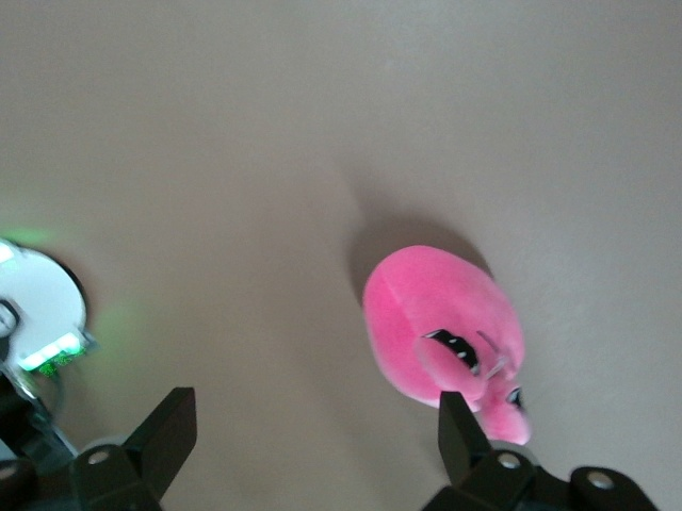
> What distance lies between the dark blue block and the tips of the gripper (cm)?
not found
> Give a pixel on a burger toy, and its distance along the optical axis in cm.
not in the image
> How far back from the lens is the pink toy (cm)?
approx. 31.6 cm
